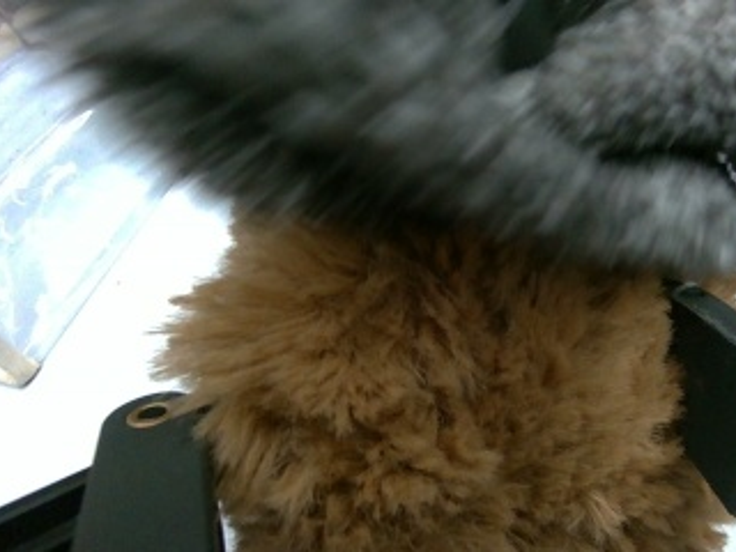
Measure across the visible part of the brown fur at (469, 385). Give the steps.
Real size ≈ 7.4 cm
Opposite edges: (189, 385), (679, 385)
Size in the image = 679 − 189 = 490 px
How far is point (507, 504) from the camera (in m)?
0.070
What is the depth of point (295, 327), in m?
0.065
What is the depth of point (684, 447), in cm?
8.1
